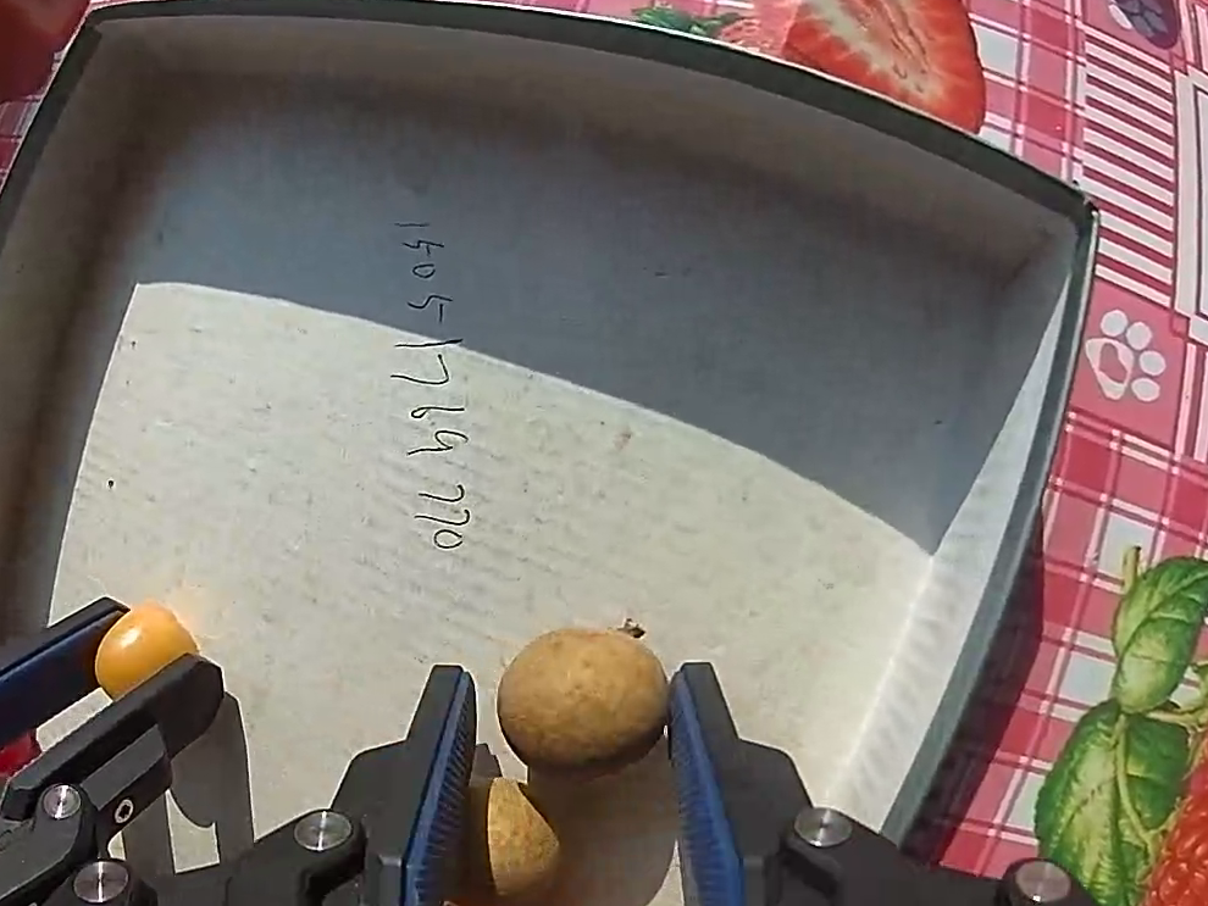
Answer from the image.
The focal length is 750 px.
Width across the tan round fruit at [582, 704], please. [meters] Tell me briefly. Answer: Around 0.026 m, I'd say.
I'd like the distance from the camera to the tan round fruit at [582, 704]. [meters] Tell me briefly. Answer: Maybe 0.107 m.
